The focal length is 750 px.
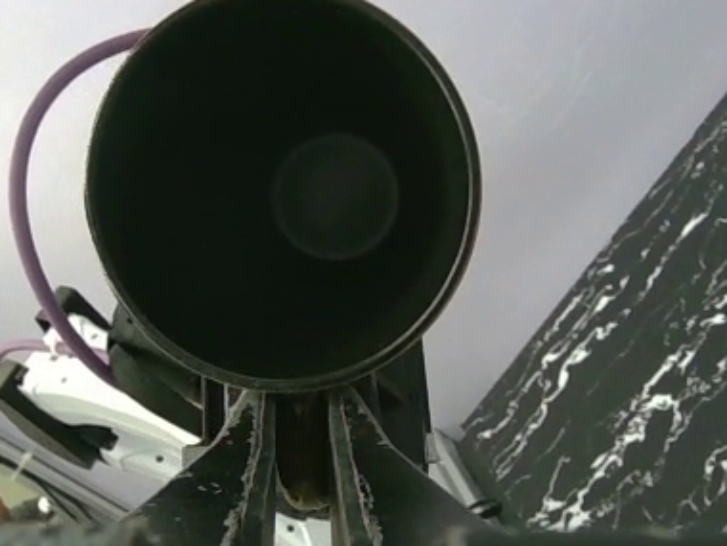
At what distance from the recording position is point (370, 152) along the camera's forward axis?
16.3cm

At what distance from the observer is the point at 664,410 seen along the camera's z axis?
58.5 centimetres

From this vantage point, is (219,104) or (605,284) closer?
(219,104)

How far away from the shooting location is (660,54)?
0.823m

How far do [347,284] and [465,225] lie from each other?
0.042 m

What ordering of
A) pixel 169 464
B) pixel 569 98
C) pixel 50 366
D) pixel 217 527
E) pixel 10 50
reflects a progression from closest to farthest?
1. pixel 217 527
2. pixel 50 366
3. pixel 169 464
4. pixel 10 50
5. pixel 569 98

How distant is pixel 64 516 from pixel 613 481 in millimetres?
563

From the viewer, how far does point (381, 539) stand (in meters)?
0.074

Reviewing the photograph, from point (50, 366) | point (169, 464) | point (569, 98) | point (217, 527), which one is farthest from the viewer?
point (569, 98)

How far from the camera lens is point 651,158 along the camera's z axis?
843 millimetres

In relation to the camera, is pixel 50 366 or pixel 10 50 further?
pixel 10 50

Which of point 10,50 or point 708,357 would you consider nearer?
point 708,357

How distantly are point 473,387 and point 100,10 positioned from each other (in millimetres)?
569

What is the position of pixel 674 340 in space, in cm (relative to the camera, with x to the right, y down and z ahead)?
(25.4, 5.5, 62.7)

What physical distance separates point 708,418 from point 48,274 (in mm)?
640

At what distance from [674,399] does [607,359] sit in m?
0.109

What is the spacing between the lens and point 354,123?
15.7cm

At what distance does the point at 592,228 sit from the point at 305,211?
0.732 meters

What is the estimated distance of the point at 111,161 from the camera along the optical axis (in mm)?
121

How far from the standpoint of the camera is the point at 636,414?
0.611 metres

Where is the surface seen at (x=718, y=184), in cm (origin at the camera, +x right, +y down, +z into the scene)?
(32.6, -8.1, 71.2)

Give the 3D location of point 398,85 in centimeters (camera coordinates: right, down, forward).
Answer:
(0.6, -3.4, 13.8)

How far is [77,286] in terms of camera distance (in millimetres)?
790
